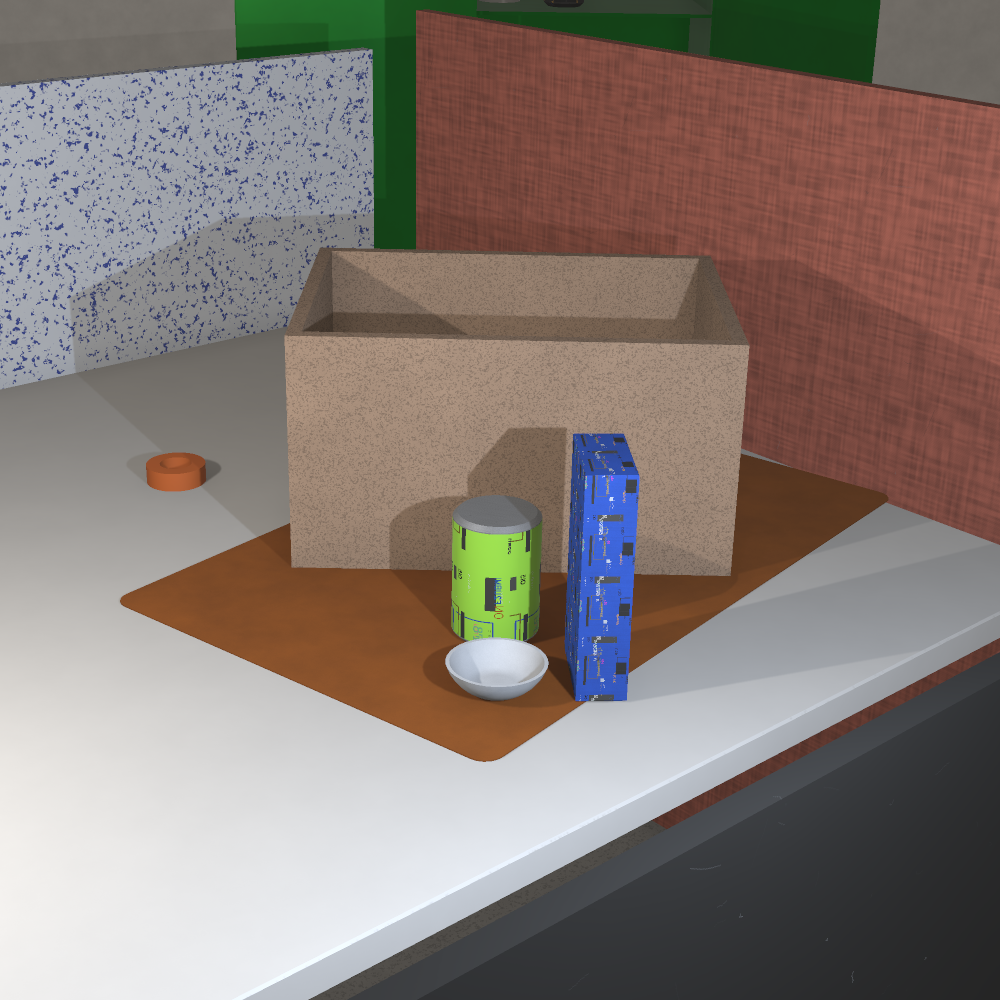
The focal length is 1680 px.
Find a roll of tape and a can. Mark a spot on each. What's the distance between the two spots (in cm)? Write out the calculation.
Roll of tape: at (176, 472), depth: about 168.4 cm
Can: at (496, 568), depth: about 135.9 cm
Gap across the image: about 33.2 cm
Depth gap = 168.4 - 135.9 = 32.5 cm
Total distance = sqrt(gap across the image^2 + depth gap^2) = sqrt(33.2^2 + 32.5^2) = 46.5 cm
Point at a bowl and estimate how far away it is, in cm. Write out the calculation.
Position in the image: (496, 667)
Opposite edges: (448, 669), (546, 669)
Apparent span = 546 - 448 = 98 px
Physical span: about 7.7 cm
Distance = focal length * physical span / apparent span = 1680 * 7.7 / 98 = 132.0 cm
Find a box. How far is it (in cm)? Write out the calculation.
Position in the image: (601, 566)
Opposite edges: (596, 700), (607, 433)
Apparent span = sqrt((607 - 596)^2 + (700 - 433)^2) = 267 px
Physical span: about 20.9 cm
Distance = focal length * physical span / apparent span = 1680 * 20.9 / 267 = 131.5 cm
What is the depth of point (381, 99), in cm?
251.4
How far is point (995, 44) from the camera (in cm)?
372.0
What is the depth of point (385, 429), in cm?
147.5
